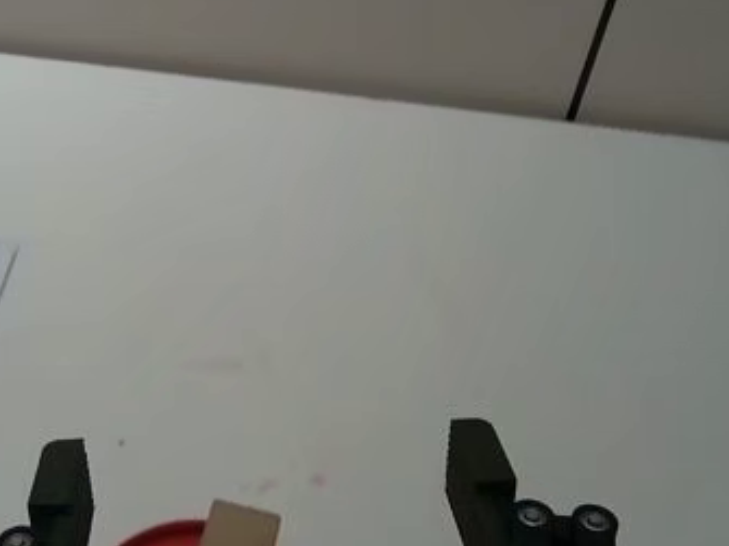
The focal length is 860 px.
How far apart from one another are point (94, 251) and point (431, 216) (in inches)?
5.58

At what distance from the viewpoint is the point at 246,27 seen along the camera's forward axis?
17.20 inches

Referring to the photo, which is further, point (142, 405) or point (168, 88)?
point (168, 88)

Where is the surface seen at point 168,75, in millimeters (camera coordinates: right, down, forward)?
(-98, -99, 416)

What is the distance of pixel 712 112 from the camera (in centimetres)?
47.0

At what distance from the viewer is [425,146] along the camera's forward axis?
0.402 metres

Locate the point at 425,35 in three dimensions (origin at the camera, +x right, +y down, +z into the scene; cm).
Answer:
(3.0, -12.2, 44.2)

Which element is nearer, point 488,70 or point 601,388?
point 601,388

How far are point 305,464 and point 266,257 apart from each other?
8.9 cm

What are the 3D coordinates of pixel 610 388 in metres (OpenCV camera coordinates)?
(0.089, 0.042, 0.330)

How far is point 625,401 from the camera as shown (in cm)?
32.8

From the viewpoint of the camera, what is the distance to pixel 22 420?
0.905 ft

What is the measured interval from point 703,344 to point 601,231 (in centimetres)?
6.2

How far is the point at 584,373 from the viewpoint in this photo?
1.091 feet

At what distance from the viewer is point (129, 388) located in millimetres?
291

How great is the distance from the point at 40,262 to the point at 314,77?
197 millimetres

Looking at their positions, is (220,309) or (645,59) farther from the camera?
(645,59)

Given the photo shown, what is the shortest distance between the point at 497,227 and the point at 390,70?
0.127 metres

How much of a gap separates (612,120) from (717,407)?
0.191 m

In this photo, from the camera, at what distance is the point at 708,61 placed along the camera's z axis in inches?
17.80

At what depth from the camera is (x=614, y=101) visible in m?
0.466
